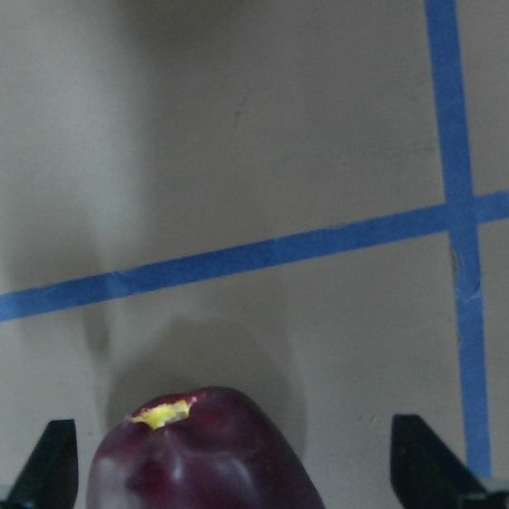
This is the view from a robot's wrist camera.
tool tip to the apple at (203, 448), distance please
1.1 centimetres

